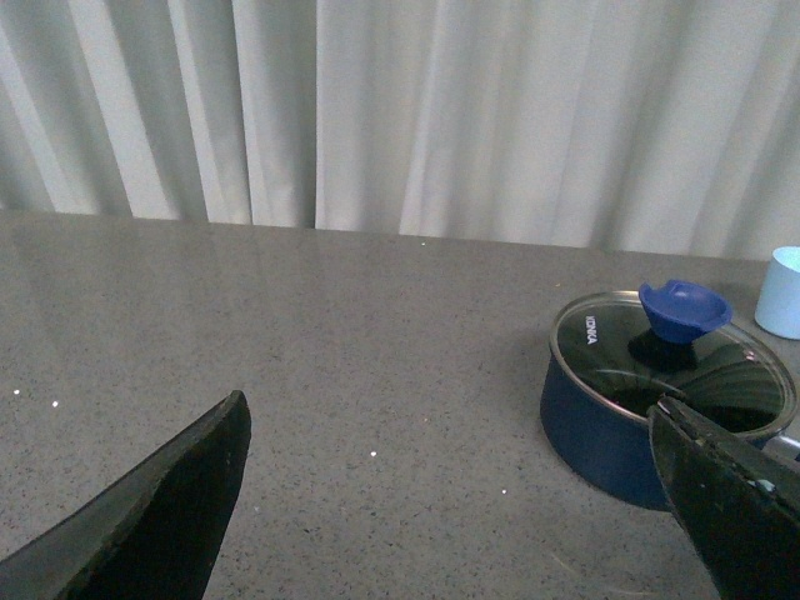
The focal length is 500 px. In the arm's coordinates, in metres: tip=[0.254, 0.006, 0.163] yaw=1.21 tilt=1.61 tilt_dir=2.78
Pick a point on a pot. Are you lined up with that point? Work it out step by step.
Pot: pixel (600, 426)
Spot straight below the gripper: below the image
Gap right in the image ≈ 0.134 m
Gap up in the image ≈ 0.182 m
Image right, in the arm's axes = (cos(yaw), sin(yaw)) = (cos(1.21), sin(1.21)) = (0.353, 0.936)
Image up, in the arm's axes = (-sin(yaw), cos(yaw)) = (-0.936, 0.353)
Move = gap right × image right + gap up × image up = 0.134 × (0.353, 0.936) + 0.182 × (-0.936, 0.353) = (-0.123, 0.190) m
Target = tip + move = (0.254, 0.006) + (-0.123, 0.190) = (0.131, 0.196) m
Length of the move = √((-0.123)² + 0.190²) = 0.226 m
Lined up (within 0.02 m)? 0.226 ≥ 0.02, so no
